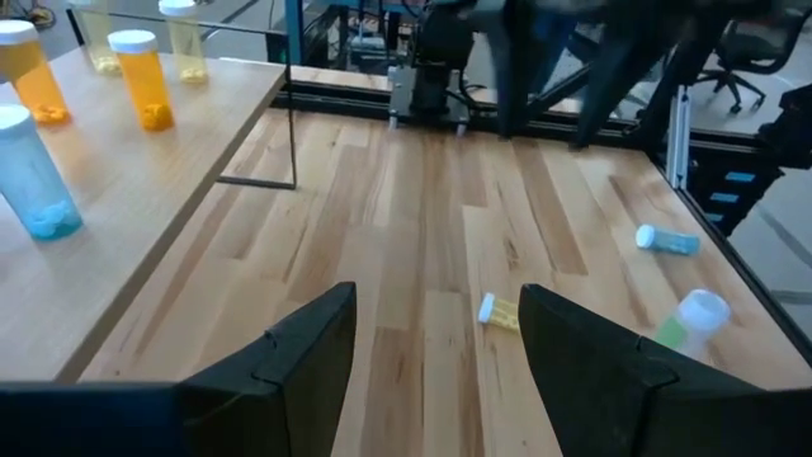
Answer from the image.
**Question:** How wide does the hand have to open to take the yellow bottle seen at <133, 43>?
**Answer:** 0.9 inches

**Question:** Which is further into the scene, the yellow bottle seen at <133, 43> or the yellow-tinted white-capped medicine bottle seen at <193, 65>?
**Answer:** The yellow-tinted white-capped medicine bottle

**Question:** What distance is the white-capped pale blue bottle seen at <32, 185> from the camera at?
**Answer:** 7.4 inches

